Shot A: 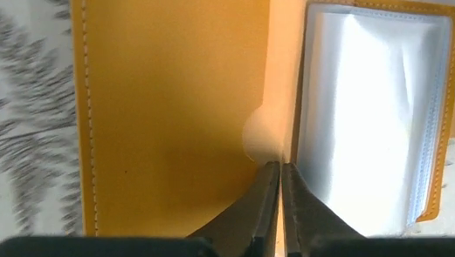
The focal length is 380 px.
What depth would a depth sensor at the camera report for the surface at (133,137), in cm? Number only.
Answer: 12.4
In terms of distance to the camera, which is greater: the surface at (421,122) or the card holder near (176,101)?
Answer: surface at (421,122)
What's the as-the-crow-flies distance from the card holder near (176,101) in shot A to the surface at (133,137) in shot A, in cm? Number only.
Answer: 1.7
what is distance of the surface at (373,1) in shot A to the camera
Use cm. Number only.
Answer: 14.7
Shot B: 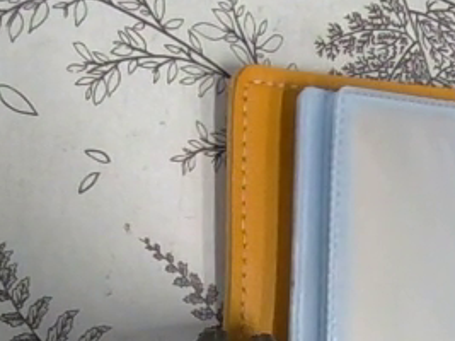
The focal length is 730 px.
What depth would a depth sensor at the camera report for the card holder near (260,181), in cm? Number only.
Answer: 15.2
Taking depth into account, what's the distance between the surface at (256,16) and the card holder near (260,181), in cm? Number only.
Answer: 3.6
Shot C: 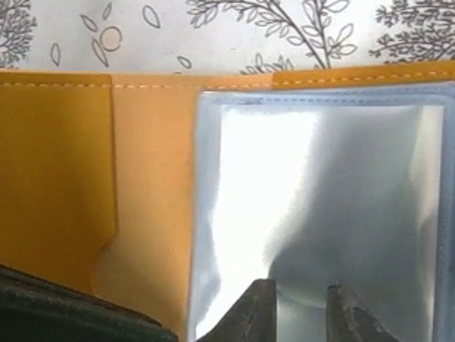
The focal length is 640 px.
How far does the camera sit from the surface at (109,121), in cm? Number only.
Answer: 17.7
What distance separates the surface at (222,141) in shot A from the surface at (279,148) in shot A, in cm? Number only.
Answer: 2.4
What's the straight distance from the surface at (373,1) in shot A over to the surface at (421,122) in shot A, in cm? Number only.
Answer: 5.5
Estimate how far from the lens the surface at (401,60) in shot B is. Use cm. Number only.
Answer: 17.3
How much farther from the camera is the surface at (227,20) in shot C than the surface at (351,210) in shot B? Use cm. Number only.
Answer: 2.7
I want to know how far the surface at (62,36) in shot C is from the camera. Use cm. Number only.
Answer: 20.2
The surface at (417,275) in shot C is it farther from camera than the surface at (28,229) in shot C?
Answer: no
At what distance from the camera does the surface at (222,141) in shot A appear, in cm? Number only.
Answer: 13.3
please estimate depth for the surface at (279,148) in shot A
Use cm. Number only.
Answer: 14.3
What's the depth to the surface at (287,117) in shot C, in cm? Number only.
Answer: 15.7
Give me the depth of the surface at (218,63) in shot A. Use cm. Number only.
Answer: 12.6
